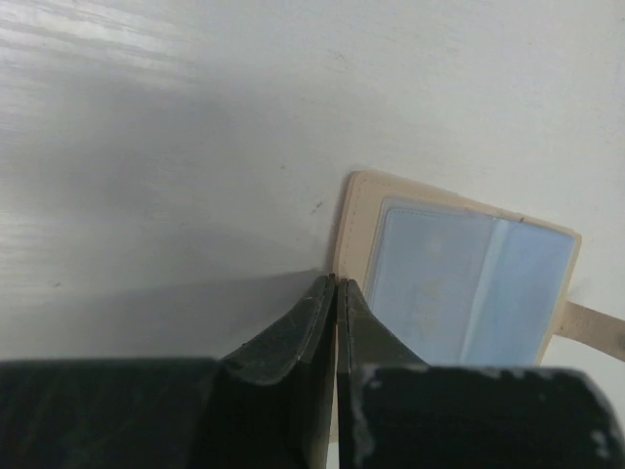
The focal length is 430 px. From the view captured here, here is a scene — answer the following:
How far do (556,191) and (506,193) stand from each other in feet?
0.130

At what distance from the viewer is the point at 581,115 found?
0.205 meters

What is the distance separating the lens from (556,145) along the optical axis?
20.2 cm

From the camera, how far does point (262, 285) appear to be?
14.8cm

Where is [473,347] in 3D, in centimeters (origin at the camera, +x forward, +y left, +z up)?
(20.4, -8.0, -5.6)

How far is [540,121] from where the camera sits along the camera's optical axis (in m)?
0.192

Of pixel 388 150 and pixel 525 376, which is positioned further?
pixel 388 150

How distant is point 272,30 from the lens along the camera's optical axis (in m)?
0.129

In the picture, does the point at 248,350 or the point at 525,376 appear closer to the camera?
the point at 525,376

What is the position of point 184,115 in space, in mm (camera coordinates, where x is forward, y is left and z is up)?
(124, 36, 34)

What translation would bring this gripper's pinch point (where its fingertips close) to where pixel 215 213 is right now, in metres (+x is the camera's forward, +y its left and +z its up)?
(-0.015, 0.040, 0.025)

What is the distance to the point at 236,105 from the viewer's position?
12.9 centimetres

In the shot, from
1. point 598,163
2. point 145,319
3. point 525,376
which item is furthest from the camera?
point 598,163

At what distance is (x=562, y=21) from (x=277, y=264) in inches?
6.67

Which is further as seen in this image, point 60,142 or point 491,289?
point 491,289

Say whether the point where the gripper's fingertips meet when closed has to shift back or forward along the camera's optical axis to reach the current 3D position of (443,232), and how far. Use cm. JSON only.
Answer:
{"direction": "forward", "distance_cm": 2.8}

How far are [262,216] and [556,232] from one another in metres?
0.166

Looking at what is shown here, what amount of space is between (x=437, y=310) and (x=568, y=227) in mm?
102

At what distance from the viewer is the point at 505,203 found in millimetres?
195

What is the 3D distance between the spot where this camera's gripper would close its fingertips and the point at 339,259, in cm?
1.1

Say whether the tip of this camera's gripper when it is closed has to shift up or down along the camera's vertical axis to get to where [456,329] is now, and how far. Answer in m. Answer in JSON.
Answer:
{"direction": "down", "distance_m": 0.027}

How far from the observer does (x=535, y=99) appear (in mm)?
187

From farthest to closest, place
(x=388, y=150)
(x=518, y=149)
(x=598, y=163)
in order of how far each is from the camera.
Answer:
(x=598, y=163)
(x=518, y=149)
(x=388, y=150)

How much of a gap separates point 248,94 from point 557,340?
0.230 m

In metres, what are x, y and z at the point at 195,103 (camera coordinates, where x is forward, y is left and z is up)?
(0.124, 0.033, 0.037)

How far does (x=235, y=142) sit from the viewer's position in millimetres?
132

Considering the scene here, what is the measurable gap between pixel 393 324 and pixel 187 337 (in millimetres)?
82
